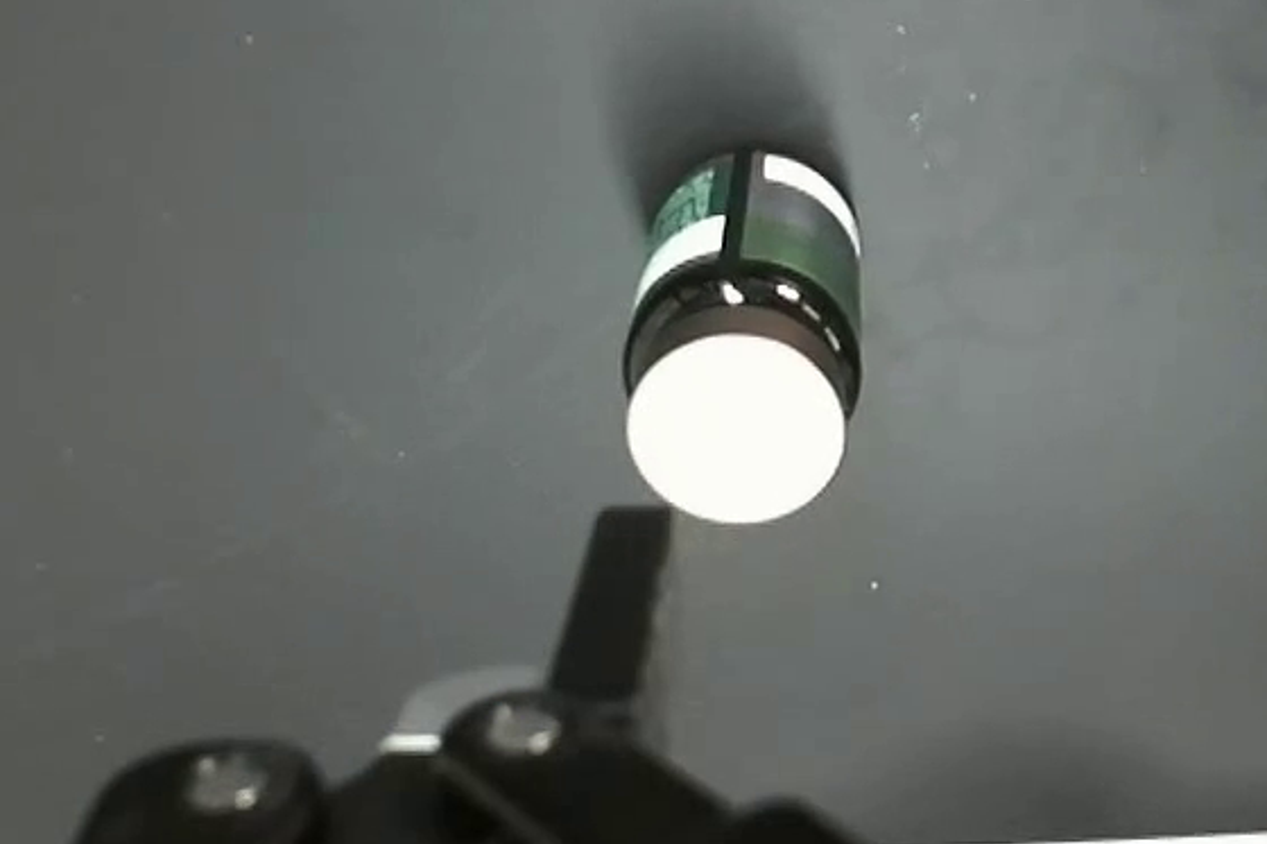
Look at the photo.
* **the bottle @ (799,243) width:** 6.1 cm
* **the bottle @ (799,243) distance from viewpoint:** 44.9 cm
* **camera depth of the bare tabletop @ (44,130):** 49.9 cm
